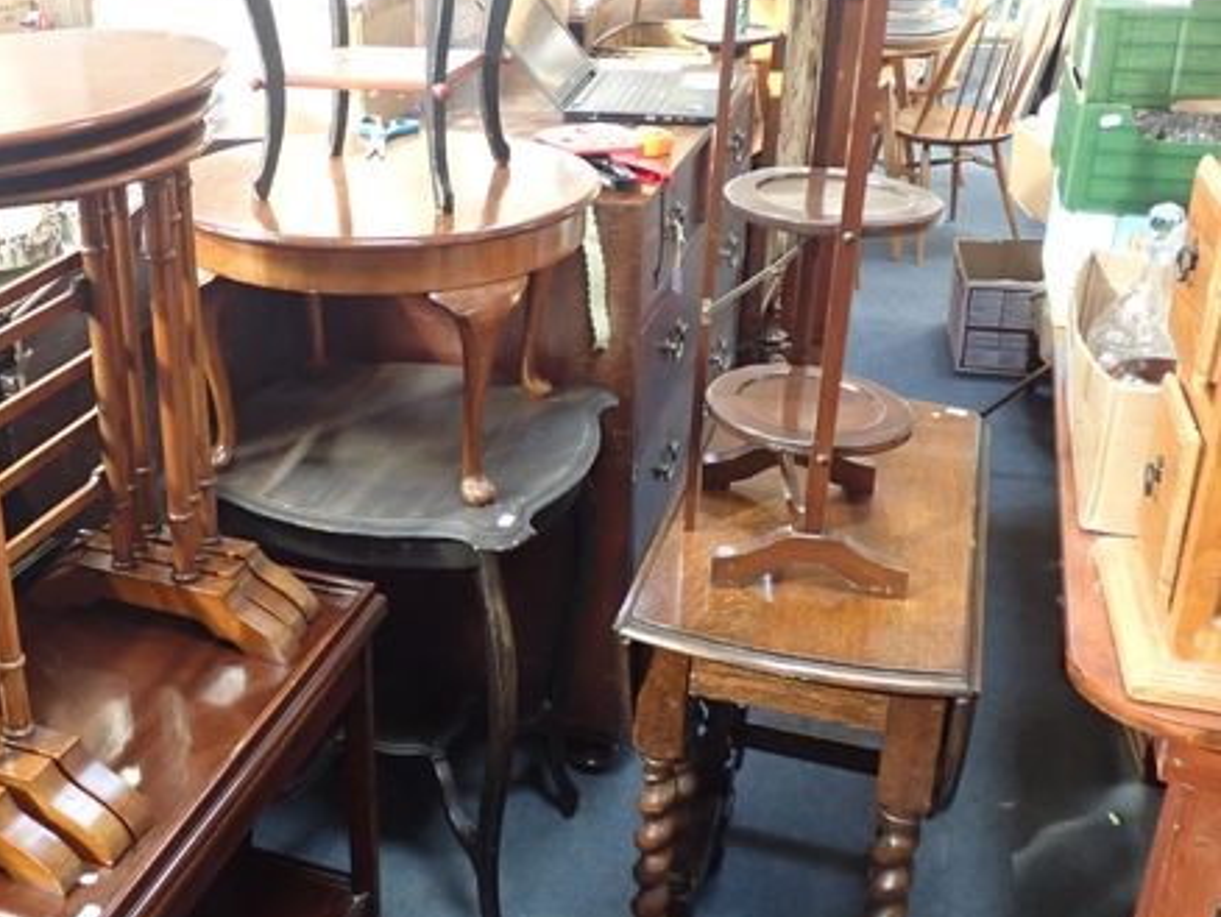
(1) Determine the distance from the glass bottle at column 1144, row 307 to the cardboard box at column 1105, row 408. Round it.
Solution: Estimated: 0.3m.
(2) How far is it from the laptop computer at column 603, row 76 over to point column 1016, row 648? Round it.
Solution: Close to 1.1m.
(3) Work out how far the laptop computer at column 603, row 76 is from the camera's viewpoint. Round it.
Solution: Somewhere near 3.5m.
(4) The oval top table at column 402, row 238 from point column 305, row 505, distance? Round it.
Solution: approx 0.4m
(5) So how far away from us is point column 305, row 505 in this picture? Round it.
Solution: The camera is 2.5m from point column 305, row 505.
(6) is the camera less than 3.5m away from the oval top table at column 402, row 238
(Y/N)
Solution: Y
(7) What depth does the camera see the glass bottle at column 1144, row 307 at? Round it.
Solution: 2.5m from the camera.
